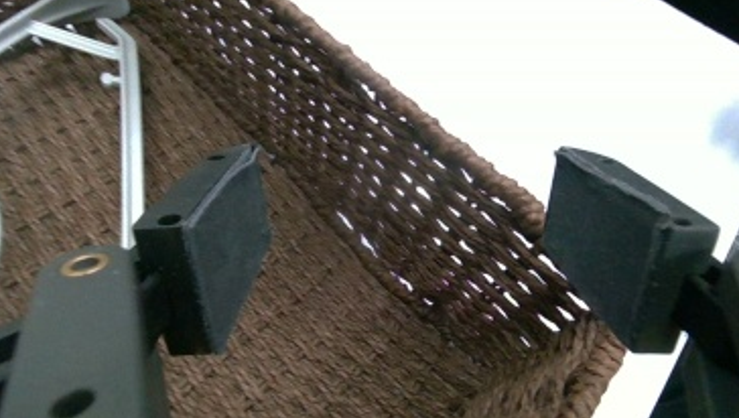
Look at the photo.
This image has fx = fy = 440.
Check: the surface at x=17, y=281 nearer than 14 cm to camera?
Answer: no
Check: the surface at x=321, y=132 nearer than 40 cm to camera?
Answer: yes
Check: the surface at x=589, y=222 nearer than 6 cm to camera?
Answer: no
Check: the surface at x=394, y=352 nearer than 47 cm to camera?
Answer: yes
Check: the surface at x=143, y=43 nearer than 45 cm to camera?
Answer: yes
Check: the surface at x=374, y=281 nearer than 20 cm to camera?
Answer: no
